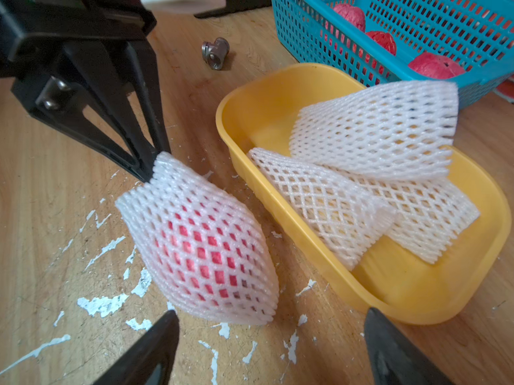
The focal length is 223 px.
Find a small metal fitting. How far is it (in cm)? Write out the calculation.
Location: (215, 53)
Endpoints: (208, 65), (219, 37)
Size in the image = √((219 - 208)² + (65 - 37)²) = 30 px
Actual size ≈ 4.6 cm
Depth = focal length × actual size / size in the image = 223 × 4.6 / 30 = 34.2 cm
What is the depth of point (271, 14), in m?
0.473
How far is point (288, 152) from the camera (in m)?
0.273
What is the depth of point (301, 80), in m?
0.273
